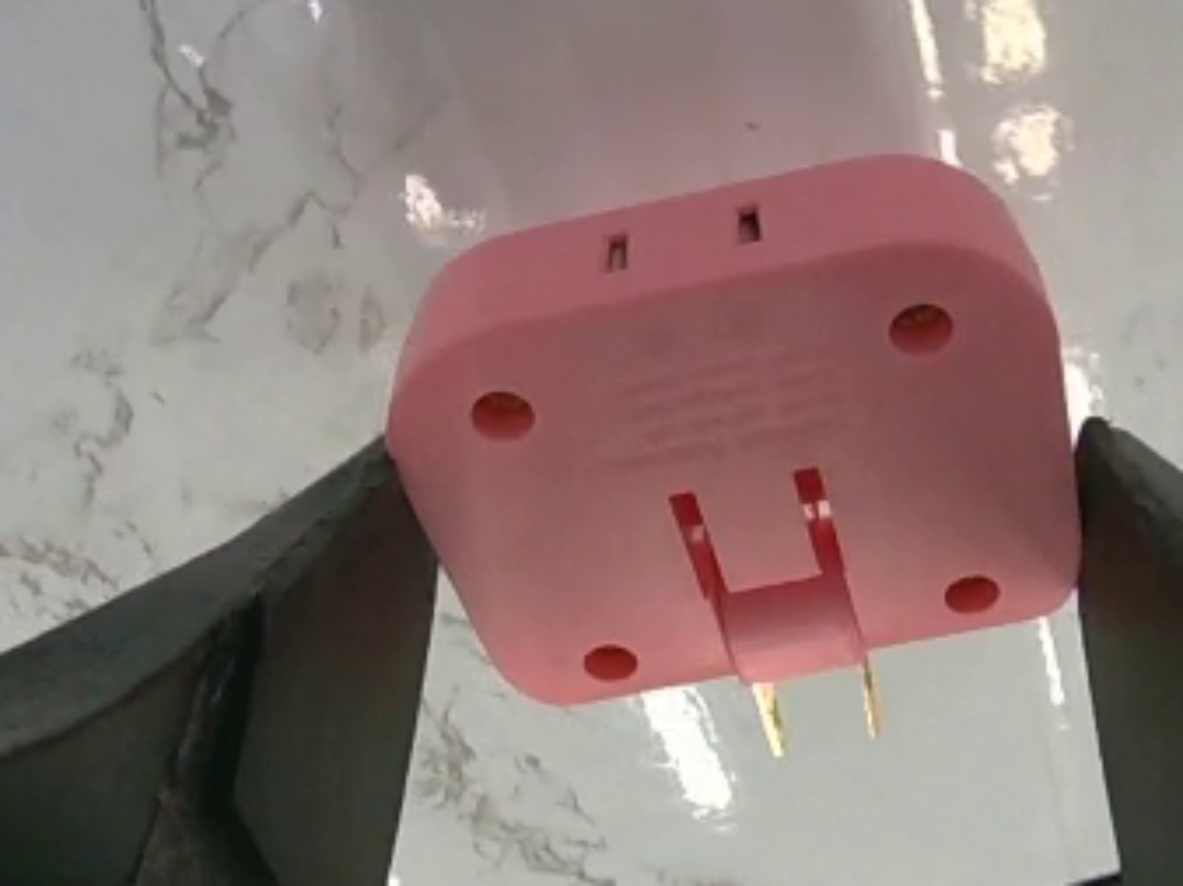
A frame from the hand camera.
To fit around the pink adapter, the fingers should spread 6.3 centimetres.
